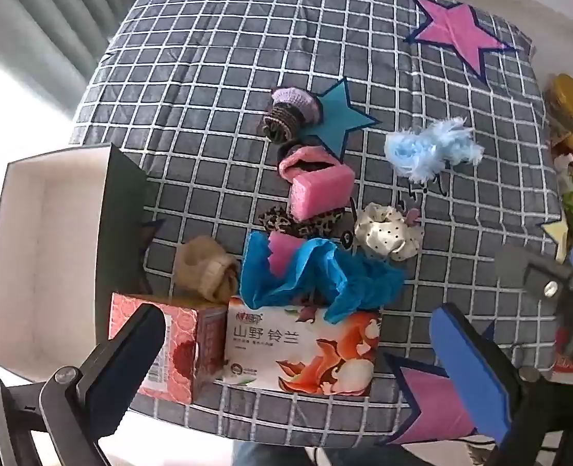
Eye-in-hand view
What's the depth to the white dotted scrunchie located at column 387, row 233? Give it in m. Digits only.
0.313
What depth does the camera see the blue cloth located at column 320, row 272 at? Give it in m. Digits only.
0.269
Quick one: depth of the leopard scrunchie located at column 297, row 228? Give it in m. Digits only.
0.329
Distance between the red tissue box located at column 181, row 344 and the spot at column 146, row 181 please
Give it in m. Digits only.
0.258
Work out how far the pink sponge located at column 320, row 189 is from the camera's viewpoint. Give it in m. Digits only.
0.311
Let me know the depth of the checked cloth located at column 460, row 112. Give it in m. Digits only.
0.397
